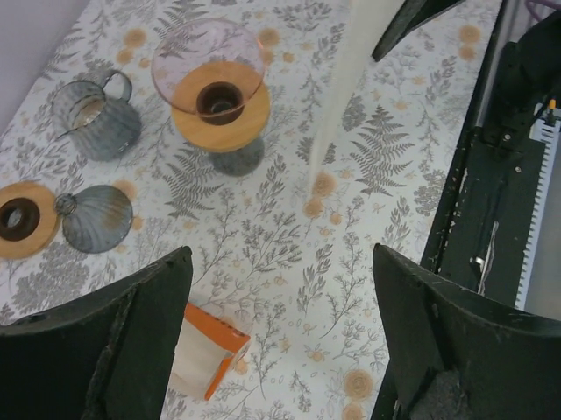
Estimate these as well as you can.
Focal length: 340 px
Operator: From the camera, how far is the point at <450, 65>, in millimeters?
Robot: 588 mm
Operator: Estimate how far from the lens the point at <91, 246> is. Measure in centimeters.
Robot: 51.4 cm
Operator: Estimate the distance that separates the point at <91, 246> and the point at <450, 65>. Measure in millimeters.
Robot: 658 mm
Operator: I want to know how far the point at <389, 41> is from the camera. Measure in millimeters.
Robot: 186 mm
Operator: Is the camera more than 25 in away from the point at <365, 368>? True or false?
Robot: false
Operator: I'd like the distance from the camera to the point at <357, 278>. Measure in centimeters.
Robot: 50.2 cm
